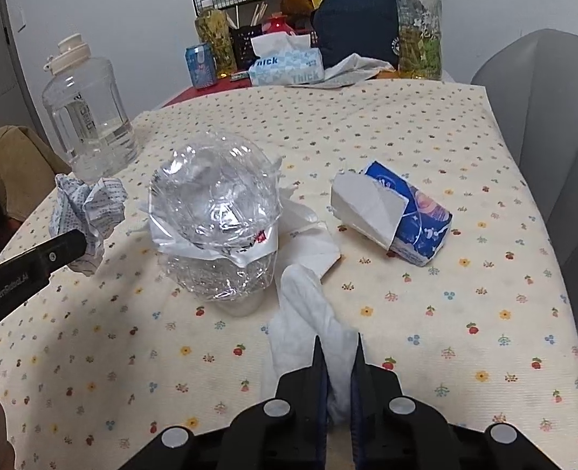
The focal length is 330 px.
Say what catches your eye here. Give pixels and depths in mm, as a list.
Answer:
- blue tissue pack (398, 212): 187 mm
- white tissue (304, 320): 136 mm
- crushed bottle (215, 212): 177 mm

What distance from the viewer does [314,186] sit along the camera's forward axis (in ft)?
1.016

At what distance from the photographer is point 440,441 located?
0.057m

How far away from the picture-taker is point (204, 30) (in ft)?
2.400

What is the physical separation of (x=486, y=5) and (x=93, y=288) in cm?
113.1

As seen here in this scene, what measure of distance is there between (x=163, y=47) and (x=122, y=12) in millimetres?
261

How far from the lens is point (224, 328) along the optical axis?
0.675 ft

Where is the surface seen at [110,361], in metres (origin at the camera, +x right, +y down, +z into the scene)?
(-0.130, 0.086, 0.199)

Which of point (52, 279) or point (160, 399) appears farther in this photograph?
point (52, 279)

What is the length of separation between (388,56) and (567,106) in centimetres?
37.5

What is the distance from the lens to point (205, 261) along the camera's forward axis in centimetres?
17.6

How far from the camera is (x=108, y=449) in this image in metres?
0.149

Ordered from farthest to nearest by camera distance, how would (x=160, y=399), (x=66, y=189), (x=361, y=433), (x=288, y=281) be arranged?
1. (x=66, y=189)
2. (x=160, y=399)
3. (x=288, y=281)
4. (x=361, y=433)

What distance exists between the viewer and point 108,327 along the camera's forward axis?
22.3cm

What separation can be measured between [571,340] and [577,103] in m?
0.512

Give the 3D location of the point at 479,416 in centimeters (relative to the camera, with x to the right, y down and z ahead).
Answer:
(9.5, 9.2, 13.0)

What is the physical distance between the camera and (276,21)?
630 millimetres

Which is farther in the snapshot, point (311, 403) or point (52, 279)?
point (52, 279)
